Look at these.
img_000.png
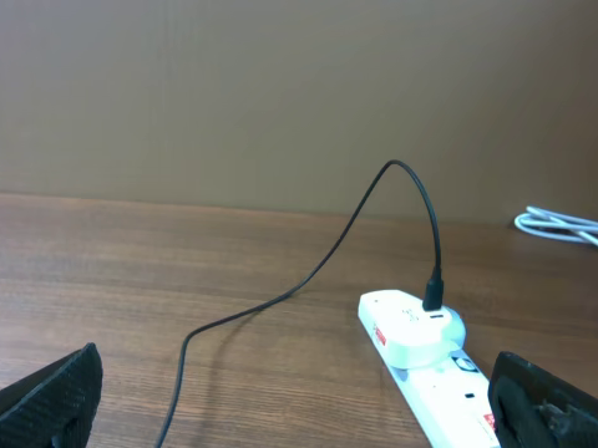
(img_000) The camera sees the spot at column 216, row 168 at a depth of 61 centimeters.
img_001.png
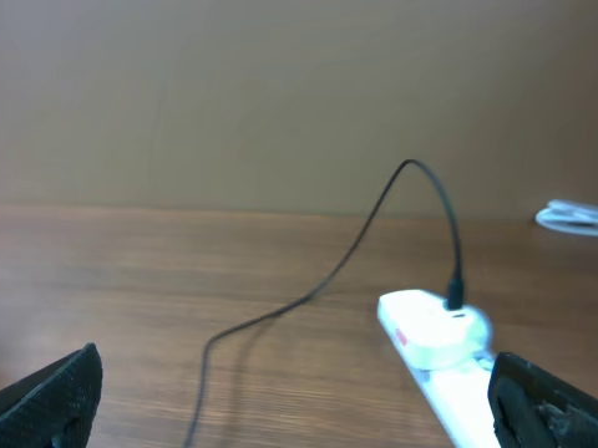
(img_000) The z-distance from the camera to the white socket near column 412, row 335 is 31 centimeters.
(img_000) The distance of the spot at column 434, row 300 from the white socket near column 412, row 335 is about 5 centimeters.
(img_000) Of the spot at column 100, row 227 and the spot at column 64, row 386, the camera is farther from the spot at column 100, row 227.
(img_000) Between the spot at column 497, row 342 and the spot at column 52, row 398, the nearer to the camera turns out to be the spot at column 52, row 398.
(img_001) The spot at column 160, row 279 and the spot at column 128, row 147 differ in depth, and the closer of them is the spot at column 160, row 279.
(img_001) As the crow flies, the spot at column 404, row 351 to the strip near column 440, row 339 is 5 centimeters.
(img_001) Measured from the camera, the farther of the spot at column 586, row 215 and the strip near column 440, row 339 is the spot at column 586, row 215.
